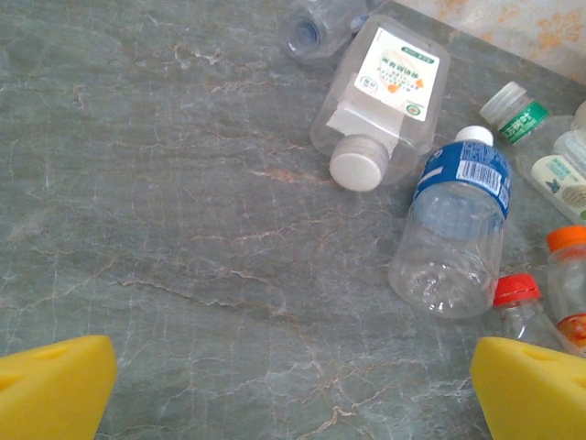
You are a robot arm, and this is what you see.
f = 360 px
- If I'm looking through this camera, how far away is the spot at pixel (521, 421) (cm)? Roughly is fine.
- approximately 8 cm
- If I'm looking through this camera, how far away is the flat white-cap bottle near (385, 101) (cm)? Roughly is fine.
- approximately 27 cm
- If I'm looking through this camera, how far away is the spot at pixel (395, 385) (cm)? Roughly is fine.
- approximately 23 cm
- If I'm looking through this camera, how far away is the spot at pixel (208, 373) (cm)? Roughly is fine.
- approximately 20 cm
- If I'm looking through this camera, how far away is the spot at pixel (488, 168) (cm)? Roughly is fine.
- approximately 25 cm
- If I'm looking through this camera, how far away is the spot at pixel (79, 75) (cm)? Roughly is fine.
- approximately 26 cm
